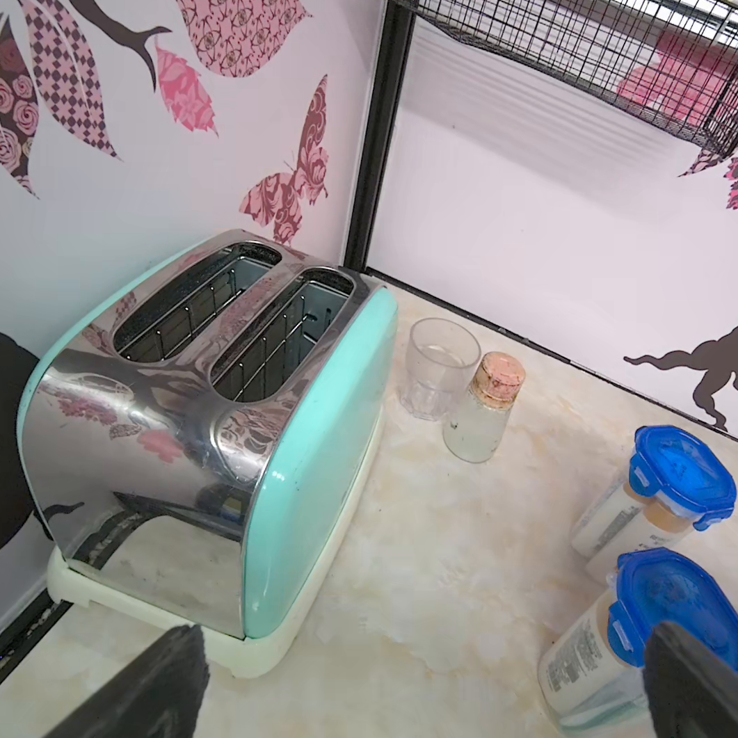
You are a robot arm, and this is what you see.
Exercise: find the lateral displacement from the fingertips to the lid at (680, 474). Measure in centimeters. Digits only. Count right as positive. +21.7
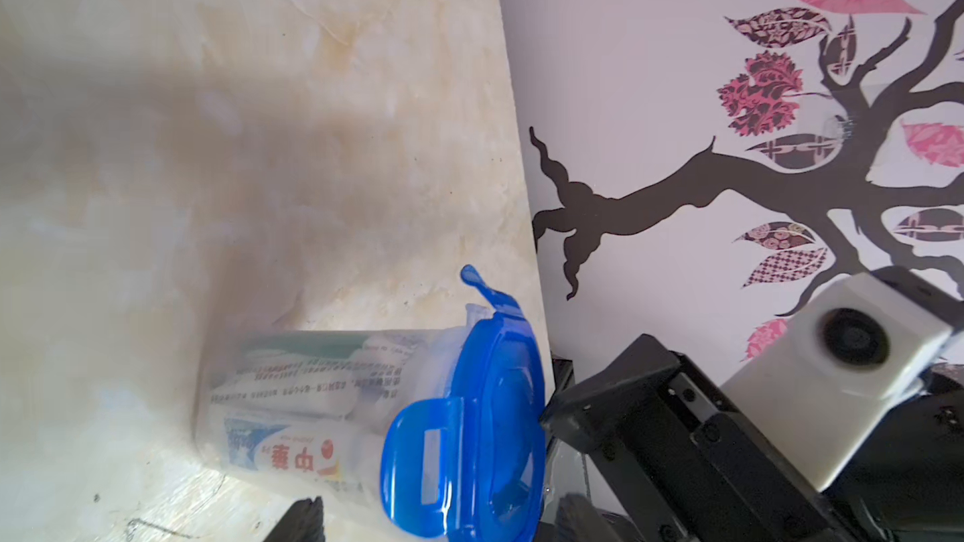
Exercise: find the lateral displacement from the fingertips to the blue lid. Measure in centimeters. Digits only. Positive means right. +0.8
